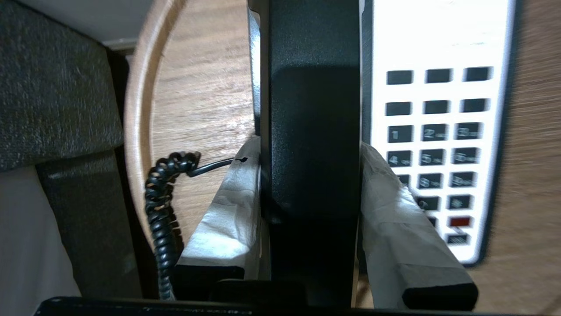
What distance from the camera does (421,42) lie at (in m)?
0.179

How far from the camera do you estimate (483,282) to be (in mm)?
236

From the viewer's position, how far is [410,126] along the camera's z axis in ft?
0.608

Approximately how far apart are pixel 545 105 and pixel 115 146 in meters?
0.743

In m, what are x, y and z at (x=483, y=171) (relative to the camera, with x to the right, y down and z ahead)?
(0.137, 0.005, 0.189)

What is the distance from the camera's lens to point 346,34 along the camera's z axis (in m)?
0.107

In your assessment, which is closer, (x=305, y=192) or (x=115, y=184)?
(x=305, y=192)

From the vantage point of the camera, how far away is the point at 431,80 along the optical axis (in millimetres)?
182

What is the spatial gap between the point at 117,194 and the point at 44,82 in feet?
0.982

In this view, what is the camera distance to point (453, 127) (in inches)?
7.29

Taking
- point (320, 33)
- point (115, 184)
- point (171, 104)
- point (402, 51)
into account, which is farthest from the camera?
point (115, 184)

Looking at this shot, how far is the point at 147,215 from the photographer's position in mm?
218

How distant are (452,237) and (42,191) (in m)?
0.596

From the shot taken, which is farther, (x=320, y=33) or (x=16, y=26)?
(x=16, y=26)

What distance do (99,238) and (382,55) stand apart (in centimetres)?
65.6

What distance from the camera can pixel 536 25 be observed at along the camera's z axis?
215 mm

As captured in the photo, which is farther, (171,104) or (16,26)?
(16,26)

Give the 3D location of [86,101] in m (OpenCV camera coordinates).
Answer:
(-0.392, -0.126, 0.576)

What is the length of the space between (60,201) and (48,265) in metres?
0.112

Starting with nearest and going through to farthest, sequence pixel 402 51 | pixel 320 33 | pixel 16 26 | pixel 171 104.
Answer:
1. pixel 320 33
2. pixel 402 51
3. pixel 171 104
4. pixel 16 26

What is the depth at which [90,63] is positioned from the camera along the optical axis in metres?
0.605

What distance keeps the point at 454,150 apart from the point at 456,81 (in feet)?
0.145

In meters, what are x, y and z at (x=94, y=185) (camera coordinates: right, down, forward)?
(-0.398, 0.048, 0.611)
